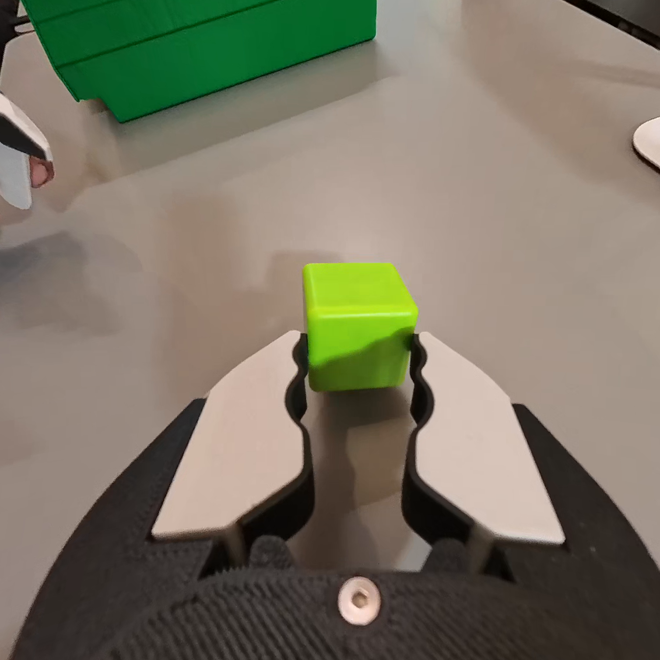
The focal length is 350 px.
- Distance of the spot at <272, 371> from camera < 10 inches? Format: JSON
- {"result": true}
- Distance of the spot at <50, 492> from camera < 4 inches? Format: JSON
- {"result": false}
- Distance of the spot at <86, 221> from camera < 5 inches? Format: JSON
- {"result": false}
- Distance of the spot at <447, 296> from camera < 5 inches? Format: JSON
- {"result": false}
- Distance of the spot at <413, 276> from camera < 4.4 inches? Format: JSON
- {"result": false}
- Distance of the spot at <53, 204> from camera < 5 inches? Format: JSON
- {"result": false}
